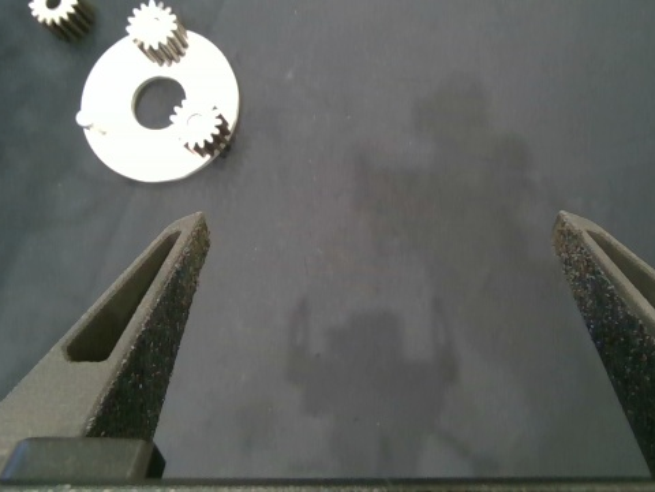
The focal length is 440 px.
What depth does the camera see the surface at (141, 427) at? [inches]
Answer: That's 3.4 inches.
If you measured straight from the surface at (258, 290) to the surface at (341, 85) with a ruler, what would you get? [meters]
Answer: roughly 0.186 meters
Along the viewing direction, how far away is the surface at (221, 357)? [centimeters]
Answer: That's 35.7 centimeters.
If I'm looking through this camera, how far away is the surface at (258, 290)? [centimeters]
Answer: Close to 36.1 centimeters.
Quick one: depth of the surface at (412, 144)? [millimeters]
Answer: The depth is 365 millimeters.
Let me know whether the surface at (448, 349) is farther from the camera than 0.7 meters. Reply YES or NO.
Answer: NO
